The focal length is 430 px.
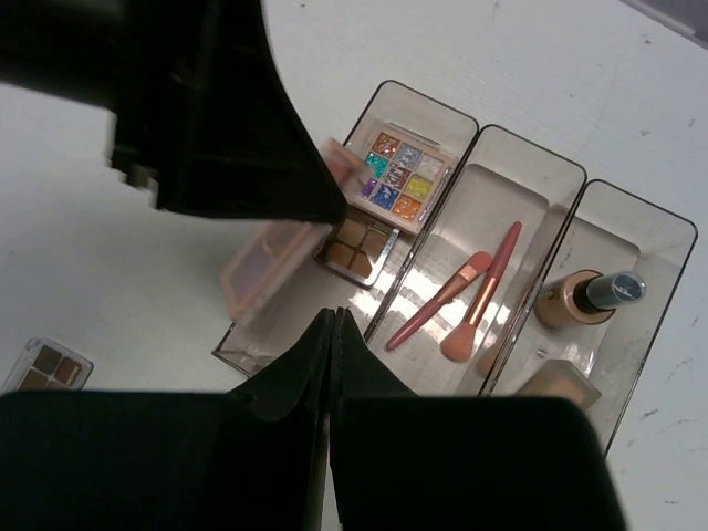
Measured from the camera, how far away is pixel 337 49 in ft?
1.249

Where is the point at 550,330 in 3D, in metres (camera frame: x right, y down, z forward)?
(0.150, 0.044, 0.329)

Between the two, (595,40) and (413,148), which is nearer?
(413,148)

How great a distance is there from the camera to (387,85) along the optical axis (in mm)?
310

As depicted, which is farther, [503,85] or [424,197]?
[503,85]

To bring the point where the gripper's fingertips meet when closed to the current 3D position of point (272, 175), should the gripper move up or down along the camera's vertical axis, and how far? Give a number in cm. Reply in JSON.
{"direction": "up", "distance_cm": 5.7}

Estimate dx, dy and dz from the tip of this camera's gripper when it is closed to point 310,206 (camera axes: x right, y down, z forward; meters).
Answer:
(-0.014, -0.046, 0.047)

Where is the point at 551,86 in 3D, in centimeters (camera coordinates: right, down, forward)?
(16.9, -15.8, 36.7)

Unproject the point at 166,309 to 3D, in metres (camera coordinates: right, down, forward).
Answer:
(-0.149, 0.029, 0.342)

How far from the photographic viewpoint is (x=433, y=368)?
12.85 inches

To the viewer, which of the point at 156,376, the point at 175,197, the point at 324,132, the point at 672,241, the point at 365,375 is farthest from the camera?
the point at 324,132

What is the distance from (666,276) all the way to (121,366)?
0.403 metres

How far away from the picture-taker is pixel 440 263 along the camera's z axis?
341 millimetres

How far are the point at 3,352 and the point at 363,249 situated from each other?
298 millimetres

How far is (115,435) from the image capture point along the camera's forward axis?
3.2 cm

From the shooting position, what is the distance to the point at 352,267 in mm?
336

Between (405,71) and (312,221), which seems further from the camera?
(405,71)

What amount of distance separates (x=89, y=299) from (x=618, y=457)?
1.389 feet

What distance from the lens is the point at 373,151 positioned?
0.341m

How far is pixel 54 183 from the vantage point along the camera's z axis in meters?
0.367

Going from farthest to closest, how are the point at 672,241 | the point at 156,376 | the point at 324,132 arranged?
the point at 324,132 > the point at 156,376 > the point at 672,241

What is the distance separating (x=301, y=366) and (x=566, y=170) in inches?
10.79

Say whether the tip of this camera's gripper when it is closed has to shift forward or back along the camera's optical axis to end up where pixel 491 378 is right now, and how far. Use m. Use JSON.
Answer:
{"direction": "forward", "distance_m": 0.122}

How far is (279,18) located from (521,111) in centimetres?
23.1

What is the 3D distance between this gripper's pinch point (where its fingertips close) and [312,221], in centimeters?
6.8

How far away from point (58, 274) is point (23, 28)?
0.271 metres

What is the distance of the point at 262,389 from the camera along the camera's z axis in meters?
0.080
